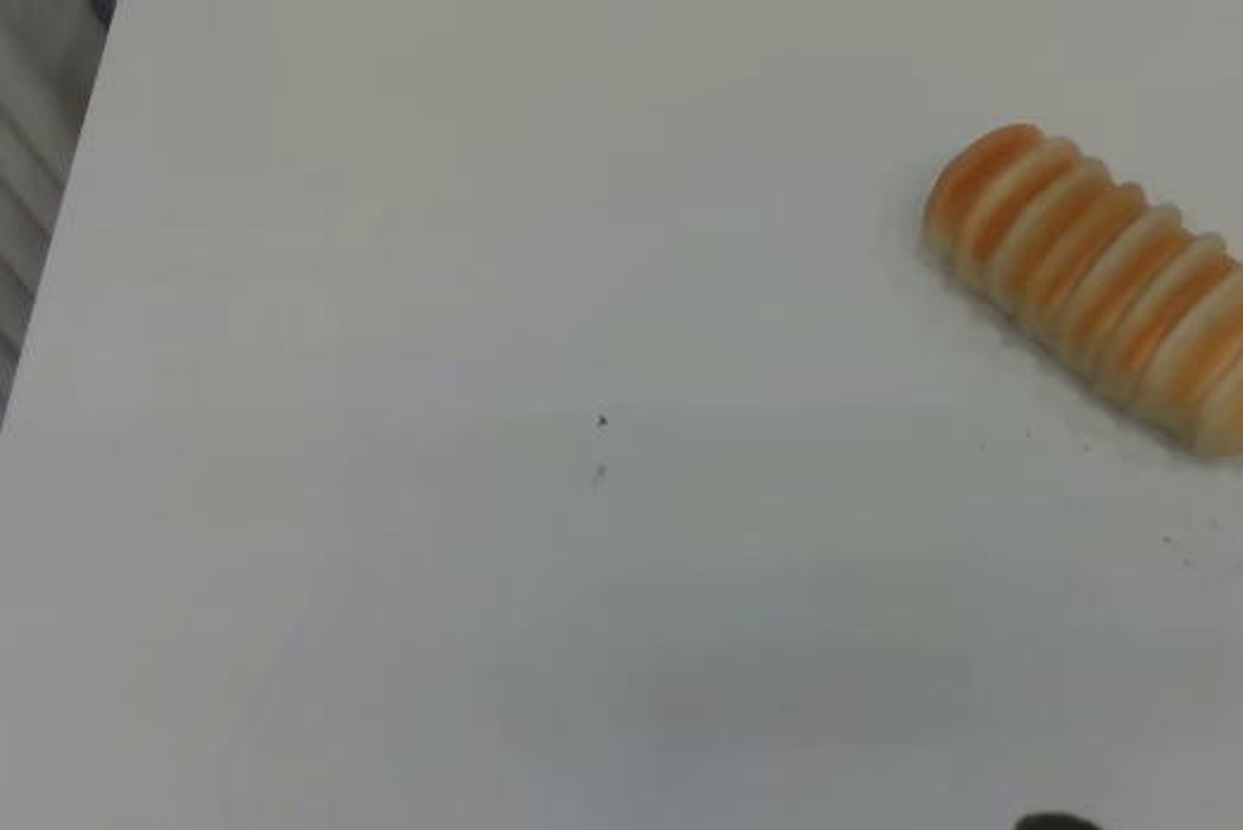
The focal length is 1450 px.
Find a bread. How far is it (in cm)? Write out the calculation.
Position in the image: (1180, 334)
Endpoints: (1072, 369), (1176, 213)
Apparent size = √((1176 − 1072)² + (369 − 213)²) = 187 px
True size ≈ 5.9 cm
Distance = focal length × true size ÷ apparent size = 1450 × 5.9 ÷ 187 = 45.7 cm
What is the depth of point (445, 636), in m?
0.451
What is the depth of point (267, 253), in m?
0.538
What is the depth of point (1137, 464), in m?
0.475
